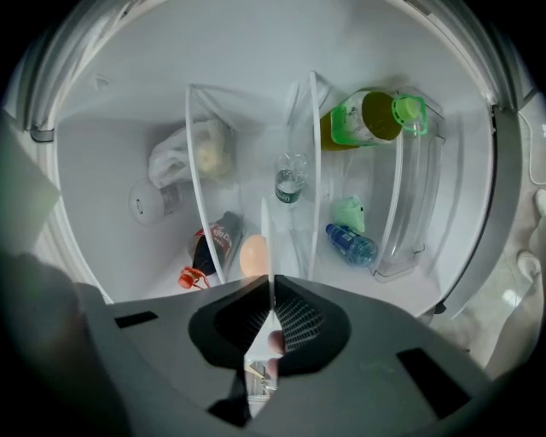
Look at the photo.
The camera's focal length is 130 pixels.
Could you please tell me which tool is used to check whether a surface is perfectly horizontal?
A spirit level
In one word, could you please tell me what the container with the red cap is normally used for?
Drinking
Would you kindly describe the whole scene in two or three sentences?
A dark gripper reaches toward the inside of a white compartment that looks like a refrigerator, seen through a wide-angle lens. Its shelves hold several bottles, a clear container, a white plastic bag and a rounded tan object. Part of a light-coloured floor is visible outside on the right.
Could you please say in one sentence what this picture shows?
A wide-angle view from a gripper shows bottles and other items on the shelves of a white, fridge-like compartment.
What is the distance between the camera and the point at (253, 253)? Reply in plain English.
Depth: 14.3 centimetres.
